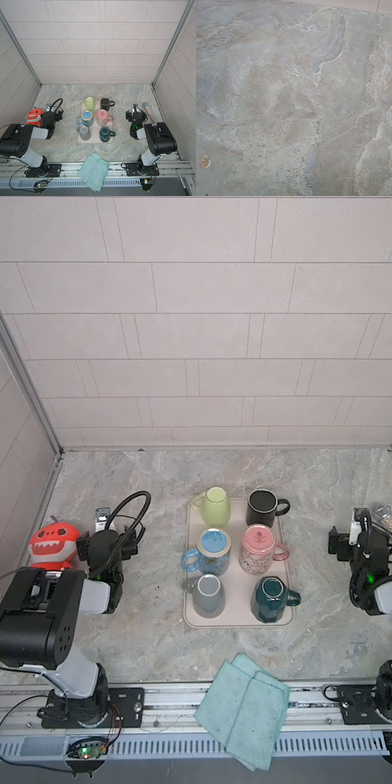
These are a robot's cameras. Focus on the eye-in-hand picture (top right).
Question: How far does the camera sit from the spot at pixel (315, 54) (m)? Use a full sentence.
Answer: The estimated depth of the spot at pixel (315, 54) from the camera is 0.286 m.

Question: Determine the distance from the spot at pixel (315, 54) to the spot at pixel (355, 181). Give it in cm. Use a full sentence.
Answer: The straight-line distance between the spot at pixel (315, 54) and the spot at pixel (355, 181) is 18.2 cm.

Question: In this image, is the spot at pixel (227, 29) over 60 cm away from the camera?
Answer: no

